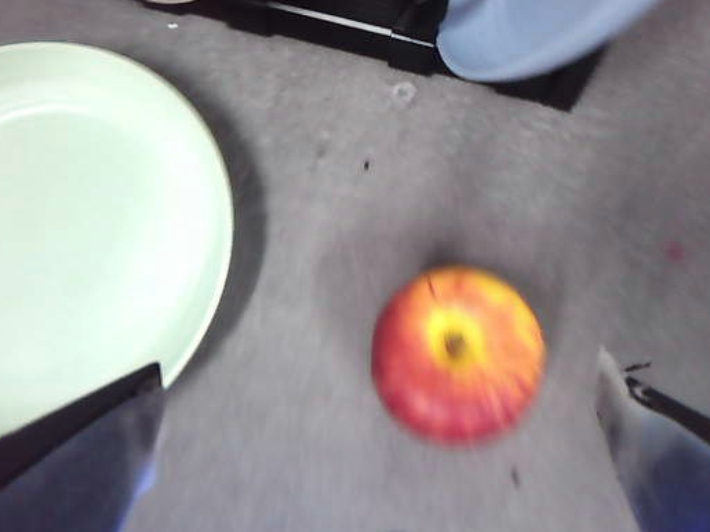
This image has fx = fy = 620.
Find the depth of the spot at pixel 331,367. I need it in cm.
29.9 centimeters
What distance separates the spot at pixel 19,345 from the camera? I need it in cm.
30.5 centimeters
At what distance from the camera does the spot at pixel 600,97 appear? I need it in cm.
32.2 centimeters
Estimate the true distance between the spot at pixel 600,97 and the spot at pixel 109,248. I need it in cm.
26.3 centimeters
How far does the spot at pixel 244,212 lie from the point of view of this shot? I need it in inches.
12.6 inches
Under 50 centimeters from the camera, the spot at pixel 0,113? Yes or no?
yes
